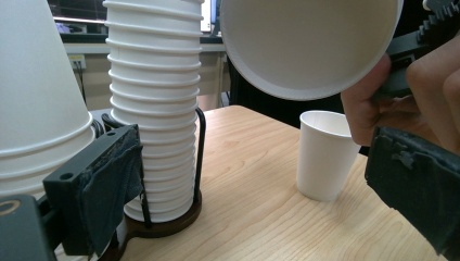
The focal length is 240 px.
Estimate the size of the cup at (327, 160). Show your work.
Physical size ~ 12.7 cm
Edges: (326, 201), (330, 113)
Size in the image = sqrt((330 - 326)**2 + (201 - 113)**2) = 88 px
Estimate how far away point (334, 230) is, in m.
0.284
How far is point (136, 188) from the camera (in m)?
0.086
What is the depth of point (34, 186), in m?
0.156
